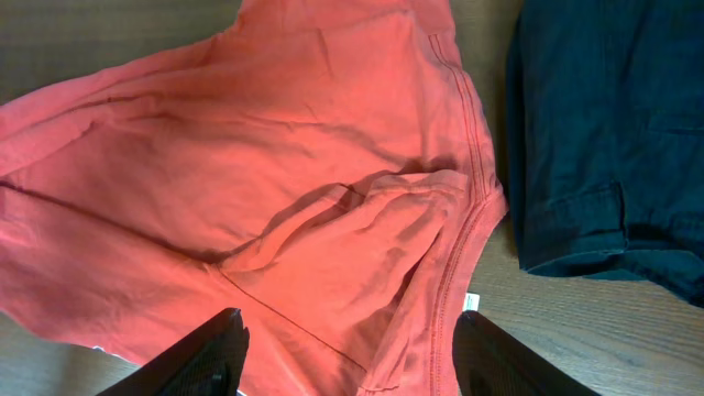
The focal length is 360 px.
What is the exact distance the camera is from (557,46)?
0.775 ft

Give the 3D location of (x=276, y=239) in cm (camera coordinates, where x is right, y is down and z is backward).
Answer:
(-6.5, 3.8, -32.4)

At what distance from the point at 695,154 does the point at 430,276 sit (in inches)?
7.63

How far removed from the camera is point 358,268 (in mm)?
305

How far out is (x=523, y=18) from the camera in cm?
26.6

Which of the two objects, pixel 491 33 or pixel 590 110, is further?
pixel 491 33

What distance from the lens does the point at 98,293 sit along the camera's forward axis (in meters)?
0.365

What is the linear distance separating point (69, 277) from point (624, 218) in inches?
19.50

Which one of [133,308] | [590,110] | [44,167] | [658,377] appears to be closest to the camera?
[590,110]

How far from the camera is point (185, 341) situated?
72 millimetres

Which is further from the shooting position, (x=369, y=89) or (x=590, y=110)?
(x=369, y=89)

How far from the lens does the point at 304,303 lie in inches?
12.37

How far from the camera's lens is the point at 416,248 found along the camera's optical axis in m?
0.289

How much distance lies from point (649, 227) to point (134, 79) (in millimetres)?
476

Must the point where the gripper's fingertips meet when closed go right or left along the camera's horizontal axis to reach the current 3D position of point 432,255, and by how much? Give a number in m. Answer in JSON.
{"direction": "right", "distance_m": 0.068}

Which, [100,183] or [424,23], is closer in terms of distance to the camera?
[424,23]

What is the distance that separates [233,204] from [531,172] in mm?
256

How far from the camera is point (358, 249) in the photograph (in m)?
0.305

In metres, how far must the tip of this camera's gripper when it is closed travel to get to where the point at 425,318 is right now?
0.208

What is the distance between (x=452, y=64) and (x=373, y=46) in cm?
7.1

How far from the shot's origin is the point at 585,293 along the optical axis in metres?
0.273

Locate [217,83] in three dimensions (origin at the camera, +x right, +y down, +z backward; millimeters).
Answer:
(-131, -114, -355)

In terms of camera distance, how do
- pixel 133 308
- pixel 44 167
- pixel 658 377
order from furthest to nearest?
pixel 44 167 > pixel 133 308 > pixel 658 377

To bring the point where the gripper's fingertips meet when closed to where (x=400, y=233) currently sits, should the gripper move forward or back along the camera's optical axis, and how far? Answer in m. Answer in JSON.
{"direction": "forward", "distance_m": 0.203}

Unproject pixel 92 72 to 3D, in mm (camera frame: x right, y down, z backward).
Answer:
(-292, -143, -404)

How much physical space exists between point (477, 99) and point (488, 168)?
5.9 cm

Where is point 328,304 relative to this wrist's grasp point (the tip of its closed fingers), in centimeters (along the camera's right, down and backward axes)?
(-1.7, 5.7, -21.4)
